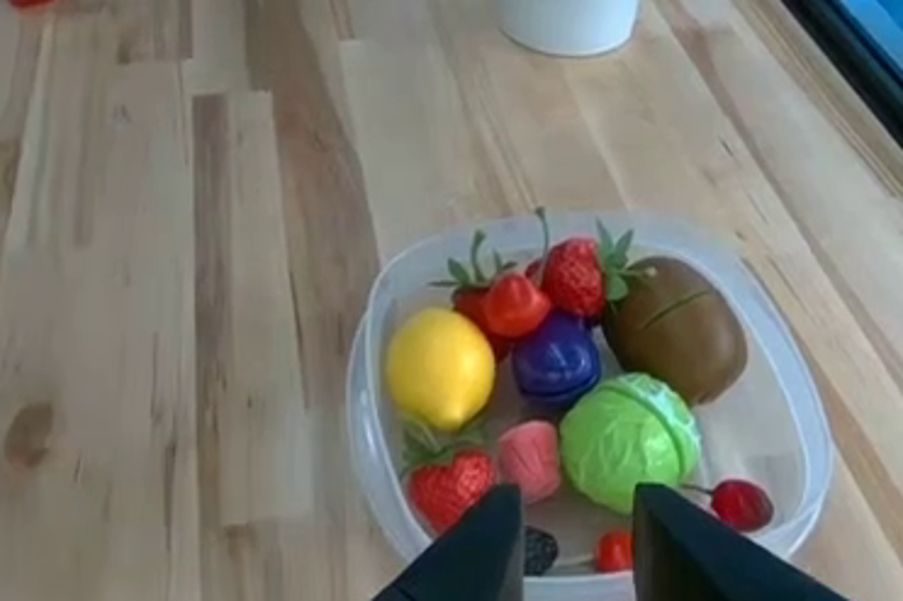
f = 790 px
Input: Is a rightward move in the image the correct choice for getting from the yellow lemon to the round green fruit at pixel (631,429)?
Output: Yes
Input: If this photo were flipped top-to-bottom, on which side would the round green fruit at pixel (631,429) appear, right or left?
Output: Right
